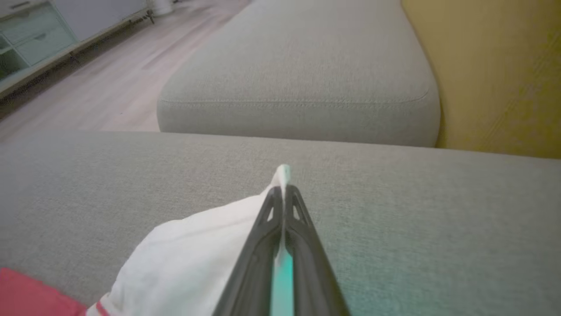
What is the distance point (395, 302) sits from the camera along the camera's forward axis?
12.2 centimetres

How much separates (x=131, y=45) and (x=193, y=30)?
2.029 ft

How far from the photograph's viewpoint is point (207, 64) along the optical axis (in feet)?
1.478

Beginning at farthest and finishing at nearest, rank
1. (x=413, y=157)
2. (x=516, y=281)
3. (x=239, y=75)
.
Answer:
(x=239, y=75) > (x=413, y=157) > (x=516, y=281)

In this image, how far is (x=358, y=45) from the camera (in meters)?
0.411

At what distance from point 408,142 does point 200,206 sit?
13.18 inches

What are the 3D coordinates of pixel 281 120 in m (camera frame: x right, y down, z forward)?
(0.001, -0.097, 0.377)

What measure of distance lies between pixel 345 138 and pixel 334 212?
225 mm

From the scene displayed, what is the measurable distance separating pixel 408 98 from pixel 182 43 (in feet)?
6.578

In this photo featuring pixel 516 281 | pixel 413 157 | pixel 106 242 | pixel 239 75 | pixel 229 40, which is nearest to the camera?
pixel 516 281

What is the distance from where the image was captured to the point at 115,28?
2.165m

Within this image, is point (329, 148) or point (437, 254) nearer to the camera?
point (437, 254)

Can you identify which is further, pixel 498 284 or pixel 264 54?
pixel 264 54

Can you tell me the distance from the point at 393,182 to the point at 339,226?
0.065 metres

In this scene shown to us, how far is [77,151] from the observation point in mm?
291

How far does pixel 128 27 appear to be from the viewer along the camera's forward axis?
2.506 metres

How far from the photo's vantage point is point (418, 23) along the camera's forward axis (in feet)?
1.657

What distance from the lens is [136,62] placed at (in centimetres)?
163.5

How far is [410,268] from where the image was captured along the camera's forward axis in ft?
0.434

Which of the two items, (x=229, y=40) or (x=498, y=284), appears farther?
(x=229, y=40)

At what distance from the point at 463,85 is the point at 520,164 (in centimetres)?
19.4

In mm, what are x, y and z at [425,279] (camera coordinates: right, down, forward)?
(87, 62, 127)

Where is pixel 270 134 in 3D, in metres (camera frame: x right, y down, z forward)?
(-0.019, -0.074, 0.392)
